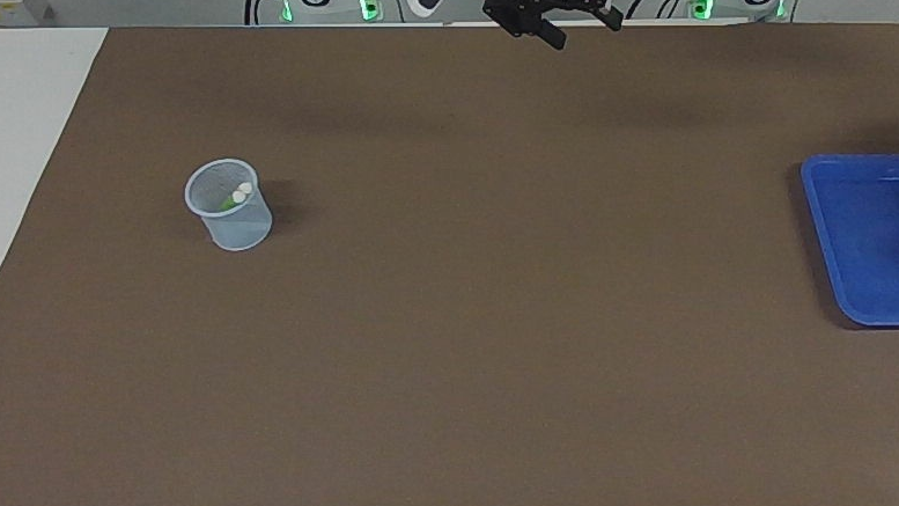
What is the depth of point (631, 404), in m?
0.87
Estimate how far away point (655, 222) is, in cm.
101.8
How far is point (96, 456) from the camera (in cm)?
82.2
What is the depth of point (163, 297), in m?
0.94
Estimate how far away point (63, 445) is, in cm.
82.8
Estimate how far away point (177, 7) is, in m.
1.97
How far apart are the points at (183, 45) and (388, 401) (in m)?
0.73
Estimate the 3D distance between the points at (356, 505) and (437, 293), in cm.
26.7
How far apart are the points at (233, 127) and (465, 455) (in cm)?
61.9
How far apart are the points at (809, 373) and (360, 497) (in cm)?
56.1
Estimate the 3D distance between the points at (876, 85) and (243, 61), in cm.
105.0
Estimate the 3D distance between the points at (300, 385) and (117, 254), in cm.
33.4
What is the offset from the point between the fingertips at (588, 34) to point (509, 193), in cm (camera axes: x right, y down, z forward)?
-10.0, 19.1, 24.0
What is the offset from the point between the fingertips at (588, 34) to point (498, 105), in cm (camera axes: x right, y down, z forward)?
-12.3, 5.4, 33.6
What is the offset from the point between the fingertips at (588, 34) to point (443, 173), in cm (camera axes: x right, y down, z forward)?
-20.0, 16.1, 25.8
